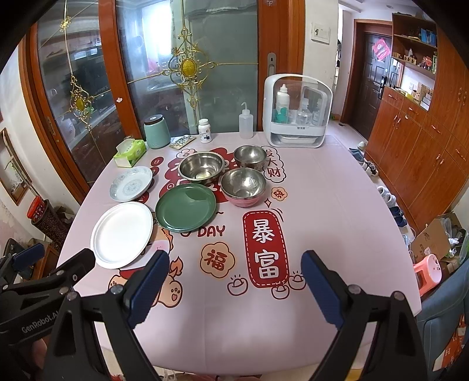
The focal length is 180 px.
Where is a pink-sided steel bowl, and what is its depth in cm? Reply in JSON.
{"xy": [243, 186], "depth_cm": 49.9}
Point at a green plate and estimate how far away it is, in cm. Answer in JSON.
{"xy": [185, 206], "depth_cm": 49.6}
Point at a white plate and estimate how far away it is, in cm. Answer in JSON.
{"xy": [122, 234], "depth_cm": 43.9}
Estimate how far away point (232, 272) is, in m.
0.373
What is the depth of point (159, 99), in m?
0.680
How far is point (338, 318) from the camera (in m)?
0.059
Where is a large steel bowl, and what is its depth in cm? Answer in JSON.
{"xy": [202, 167], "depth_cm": 59.8}
